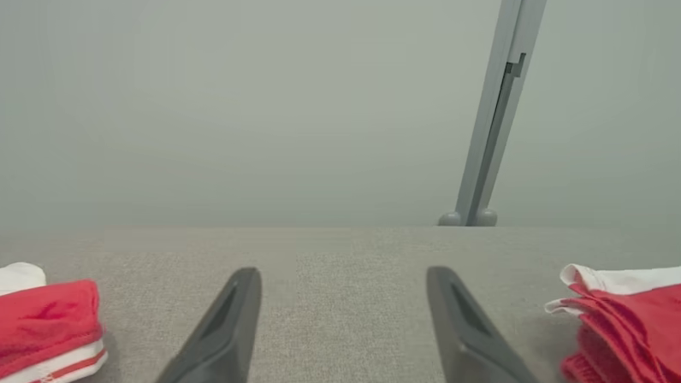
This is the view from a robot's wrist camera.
How far into the scene is the point at (368, 302), counting from the camera?
a: 295 mm
b: 602 mm
=> a
How far into the scene is the point at (584, 105), counting from the camera?
a: 98 mm
b: 361 mm
c: 188 mm
d: 695 mm
=> d
How far into the scene is the point at (624, 197), counting from the camera?
a: 773 mm
b: 473 mm
=> a
How far into the scene is the point at (195, 152), counting from the camera?
a: 451 mm
b: 651 mm
=> b
How far into the scene is the point at (133, 289), counting from the camera?
a: 185 mm
b: 113 mm
c: 302 mm
=> c
How far into the scene is the point at (167, 61), counting from the camera?
a: 427 mm
b: 304 mm
c: 217 mm
d: 599 mm
=> d
